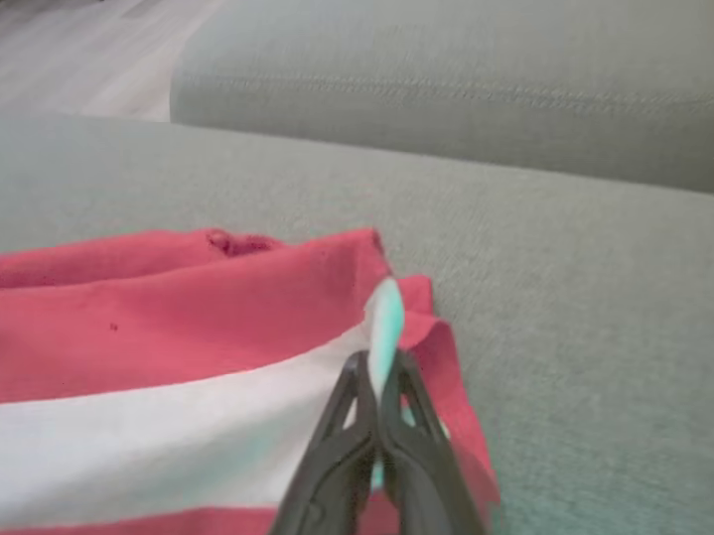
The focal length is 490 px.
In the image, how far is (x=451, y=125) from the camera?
1.395ft

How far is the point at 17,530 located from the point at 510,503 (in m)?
0.130

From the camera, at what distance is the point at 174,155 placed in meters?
0.323

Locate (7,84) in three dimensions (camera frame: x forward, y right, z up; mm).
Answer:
(1458, -988, 514)

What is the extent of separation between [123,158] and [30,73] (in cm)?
147.7

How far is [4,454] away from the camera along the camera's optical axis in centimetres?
12.0

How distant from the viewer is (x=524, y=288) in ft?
0.655

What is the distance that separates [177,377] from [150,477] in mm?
28

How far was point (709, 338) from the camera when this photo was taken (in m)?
0.171

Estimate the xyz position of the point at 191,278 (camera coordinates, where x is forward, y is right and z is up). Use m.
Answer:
(0.154, -0.051, -0.004)

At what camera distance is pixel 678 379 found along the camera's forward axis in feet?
0.525

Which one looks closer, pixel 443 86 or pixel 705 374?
pixel 705 374

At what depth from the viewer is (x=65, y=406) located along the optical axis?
129 millimetres

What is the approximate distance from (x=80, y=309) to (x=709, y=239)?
248 millimetres

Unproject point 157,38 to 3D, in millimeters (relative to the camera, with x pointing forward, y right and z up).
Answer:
(1513, -577, 660)

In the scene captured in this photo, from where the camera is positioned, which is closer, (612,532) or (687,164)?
(612,532)

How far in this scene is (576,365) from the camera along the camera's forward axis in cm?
16.9

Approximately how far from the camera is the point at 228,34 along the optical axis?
0.522m

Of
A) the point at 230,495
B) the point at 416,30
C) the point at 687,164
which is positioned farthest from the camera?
the point at 416,30

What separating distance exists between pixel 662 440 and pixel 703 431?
0.046ft

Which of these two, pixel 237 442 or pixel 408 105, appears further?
pixel 408 105

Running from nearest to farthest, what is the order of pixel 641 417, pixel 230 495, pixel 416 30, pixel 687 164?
pixel 230 495
pixel 641 417
pixel 687 164
pixel 416 30

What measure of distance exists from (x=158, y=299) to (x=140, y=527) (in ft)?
0.216
